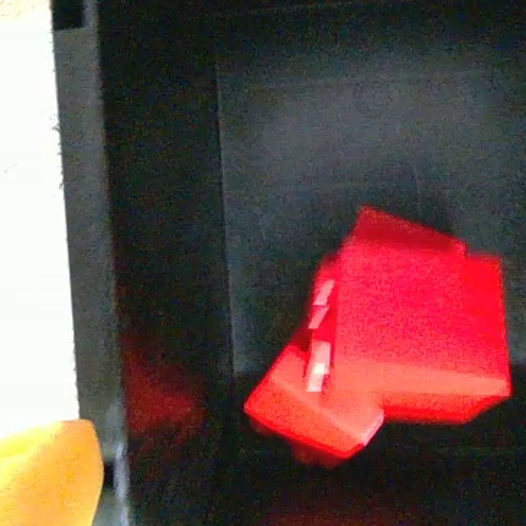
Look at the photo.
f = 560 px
<question>Does the black bin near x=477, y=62 lie closer than 6 centimeters to the tips of the claw? Return a boolean.</question>
<answer>false</answer>
